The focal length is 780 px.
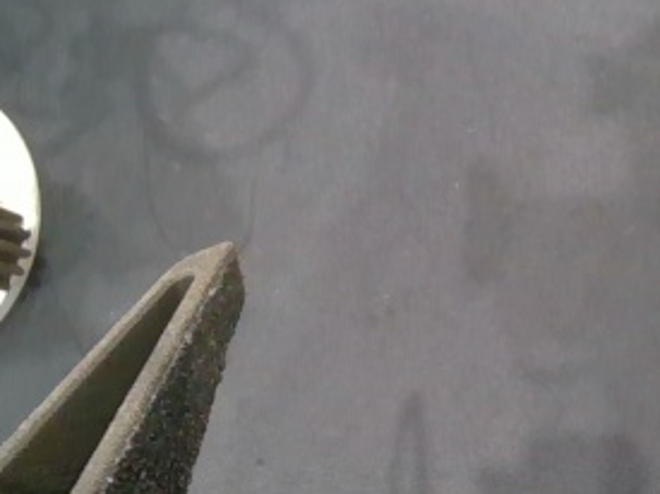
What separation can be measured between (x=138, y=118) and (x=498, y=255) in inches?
6.50

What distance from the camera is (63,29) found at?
1.228ft

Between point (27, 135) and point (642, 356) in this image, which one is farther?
point (27, 135)

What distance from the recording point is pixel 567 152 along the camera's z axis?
0.300 metres

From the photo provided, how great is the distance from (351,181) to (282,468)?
0.117 metres

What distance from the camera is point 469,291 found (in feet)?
0.980

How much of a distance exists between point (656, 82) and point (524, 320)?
10.9 cm

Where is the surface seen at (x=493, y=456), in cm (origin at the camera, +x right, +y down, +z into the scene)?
(6.1, 7.9, 28.2)

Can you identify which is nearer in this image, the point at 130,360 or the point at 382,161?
the point at 130,360

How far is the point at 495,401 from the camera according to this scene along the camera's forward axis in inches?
11.27

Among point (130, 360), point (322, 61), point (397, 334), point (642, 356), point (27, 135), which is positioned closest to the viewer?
point (130, 360)

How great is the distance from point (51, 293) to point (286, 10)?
154 millimetres

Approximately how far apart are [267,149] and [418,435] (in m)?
0.133

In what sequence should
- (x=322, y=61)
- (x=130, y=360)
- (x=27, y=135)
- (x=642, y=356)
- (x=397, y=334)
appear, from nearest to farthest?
(x=130, y=360) < (x=642, y=356) < (x=397, y=334) < (x=322, y=61) < (x=27, y=135)

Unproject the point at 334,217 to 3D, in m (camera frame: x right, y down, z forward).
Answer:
(0.003, -0.012, 0.320)

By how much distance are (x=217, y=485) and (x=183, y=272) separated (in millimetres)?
211

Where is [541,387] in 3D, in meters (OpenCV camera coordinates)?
(0.079, 0.053, 0.283)

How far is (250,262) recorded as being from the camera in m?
0.326

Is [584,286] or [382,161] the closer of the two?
[584,286]

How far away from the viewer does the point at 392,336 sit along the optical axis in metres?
0.303

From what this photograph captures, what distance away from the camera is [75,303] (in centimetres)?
34.3

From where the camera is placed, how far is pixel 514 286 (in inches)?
11.58

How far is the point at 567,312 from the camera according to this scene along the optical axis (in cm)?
28.6
